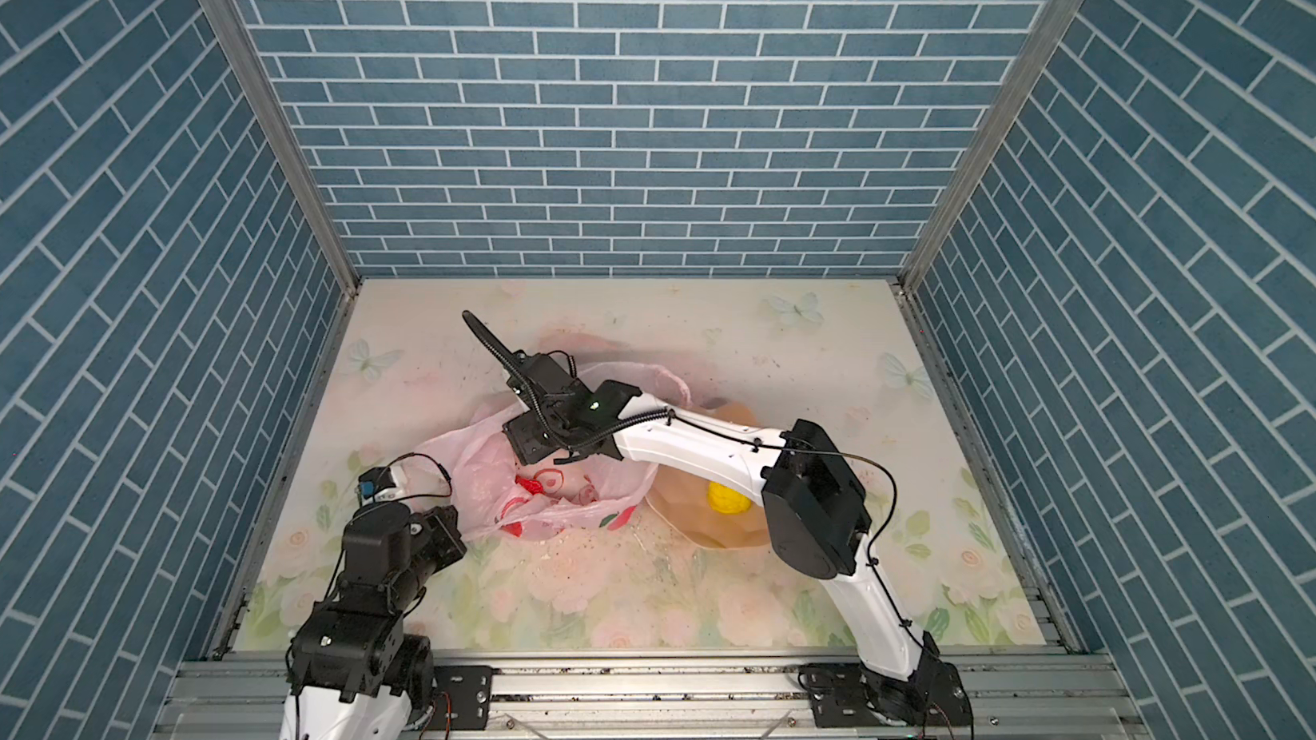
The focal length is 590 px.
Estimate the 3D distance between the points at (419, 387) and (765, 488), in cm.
73.3
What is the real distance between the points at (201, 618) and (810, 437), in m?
0.853
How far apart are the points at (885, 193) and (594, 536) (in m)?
0.826
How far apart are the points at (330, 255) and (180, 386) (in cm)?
48.2
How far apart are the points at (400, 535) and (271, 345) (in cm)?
55.5
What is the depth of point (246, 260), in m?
0.919
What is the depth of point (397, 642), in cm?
58.5
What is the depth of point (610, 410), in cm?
66.3
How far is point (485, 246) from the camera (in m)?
1.213
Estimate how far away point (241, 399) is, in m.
0.904
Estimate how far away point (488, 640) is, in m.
0.798
